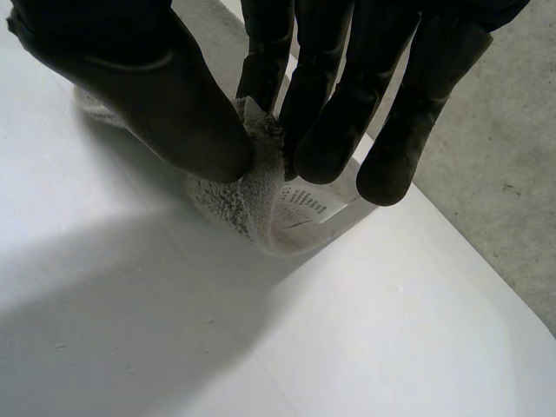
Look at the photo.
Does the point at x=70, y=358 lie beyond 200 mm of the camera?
No.

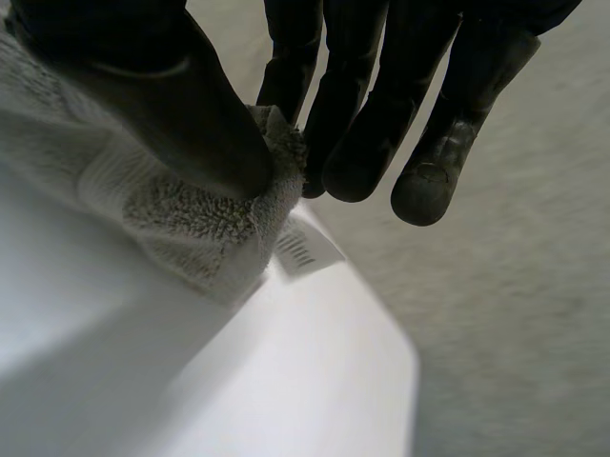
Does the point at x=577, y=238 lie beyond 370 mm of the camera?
Yes.

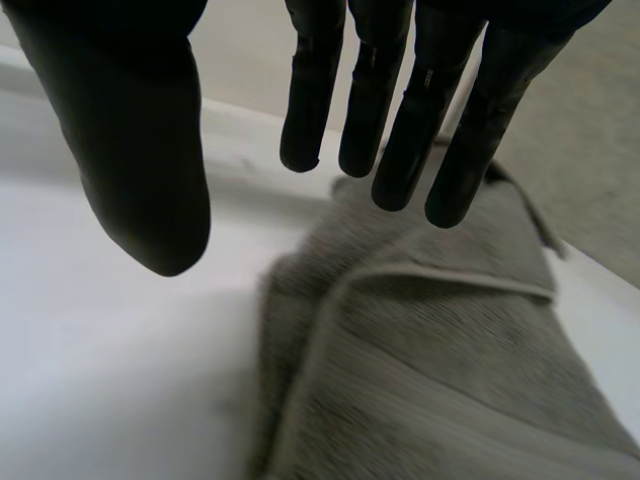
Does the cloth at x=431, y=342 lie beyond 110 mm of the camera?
Yes.

